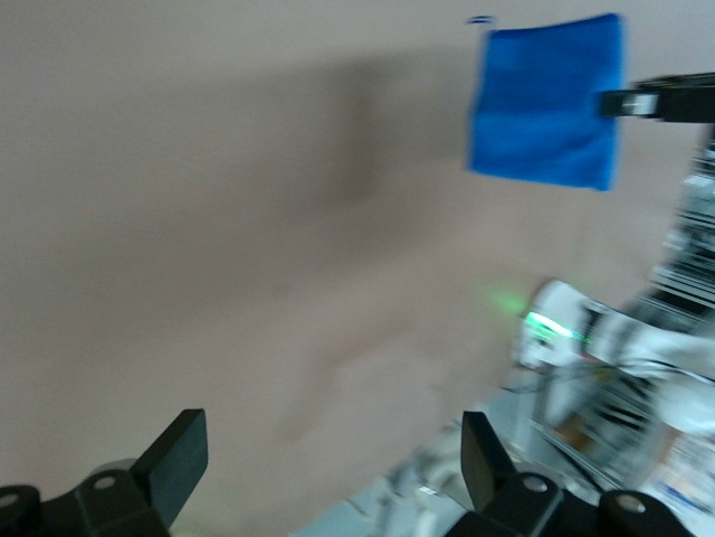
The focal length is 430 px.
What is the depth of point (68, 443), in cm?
49.8
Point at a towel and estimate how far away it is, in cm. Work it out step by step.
Pixel: (547, 101)
Opposite edges: (539, 183), (555, 25)
Apparent size = √((555 - 539)² + (183 - 25)²) = 159 px
Actual size ≈ 15.3 cm
Depth = focal length × actual size / apparent size = 430 × 15.3 / 159 = 41.4 cm
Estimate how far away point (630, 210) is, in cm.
116.3
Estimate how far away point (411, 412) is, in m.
0.891
